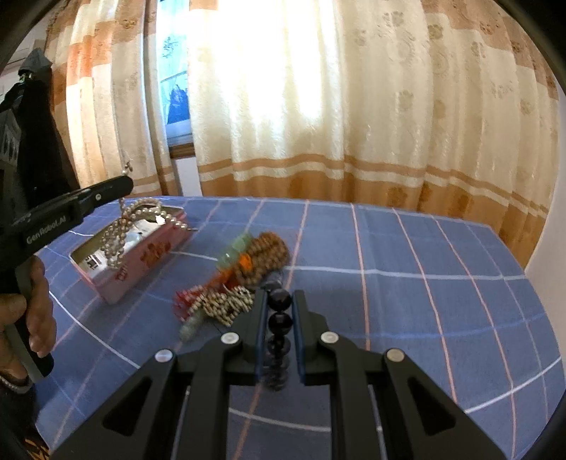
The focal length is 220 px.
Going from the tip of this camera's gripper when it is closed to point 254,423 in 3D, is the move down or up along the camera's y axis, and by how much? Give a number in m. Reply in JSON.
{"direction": "down", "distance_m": 0.103}

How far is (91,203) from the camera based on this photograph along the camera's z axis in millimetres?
120

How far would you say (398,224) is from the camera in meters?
0.344

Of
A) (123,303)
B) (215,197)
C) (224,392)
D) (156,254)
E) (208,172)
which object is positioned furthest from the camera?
(208,172)

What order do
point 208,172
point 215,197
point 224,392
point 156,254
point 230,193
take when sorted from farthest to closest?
point 230,193 → point 208,172 → point 215,197 → point 156,254 → point 224,392

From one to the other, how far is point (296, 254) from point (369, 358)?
0.233m

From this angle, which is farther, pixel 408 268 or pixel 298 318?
pixel 408 268

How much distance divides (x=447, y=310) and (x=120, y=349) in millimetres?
376

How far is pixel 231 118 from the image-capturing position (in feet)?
2.019

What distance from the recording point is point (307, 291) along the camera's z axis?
24.1 centimetres

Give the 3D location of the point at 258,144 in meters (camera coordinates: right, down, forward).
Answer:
(-0.063, -0.336, 0.698)

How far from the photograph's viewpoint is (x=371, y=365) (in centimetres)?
6.3

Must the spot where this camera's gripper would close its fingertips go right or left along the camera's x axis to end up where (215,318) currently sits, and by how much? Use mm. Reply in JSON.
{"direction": "left", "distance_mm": 66}

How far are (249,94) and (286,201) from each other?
0.449 metres

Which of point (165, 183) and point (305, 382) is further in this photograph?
point (165, 183)

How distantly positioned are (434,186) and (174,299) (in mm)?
888

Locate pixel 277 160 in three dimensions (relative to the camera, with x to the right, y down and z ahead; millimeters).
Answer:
(2, -279, 705)

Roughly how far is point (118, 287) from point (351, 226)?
36.8 cm

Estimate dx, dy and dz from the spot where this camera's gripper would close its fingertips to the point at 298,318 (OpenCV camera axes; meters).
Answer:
(0.008, -0.004, -0.041)

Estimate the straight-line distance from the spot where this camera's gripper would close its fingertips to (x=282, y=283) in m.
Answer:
0.126

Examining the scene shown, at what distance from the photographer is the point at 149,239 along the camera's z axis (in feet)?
0.916

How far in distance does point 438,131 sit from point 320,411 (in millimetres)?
869

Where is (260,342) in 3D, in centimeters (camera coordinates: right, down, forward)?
(-0.6, 3.8, 7.5)

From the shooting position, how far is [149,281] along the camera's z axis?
0.265m

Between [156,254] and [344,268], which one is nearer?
[344,268]

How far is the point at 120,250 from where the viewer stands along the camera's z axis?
15.7cm

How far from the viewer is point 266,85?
565 mm
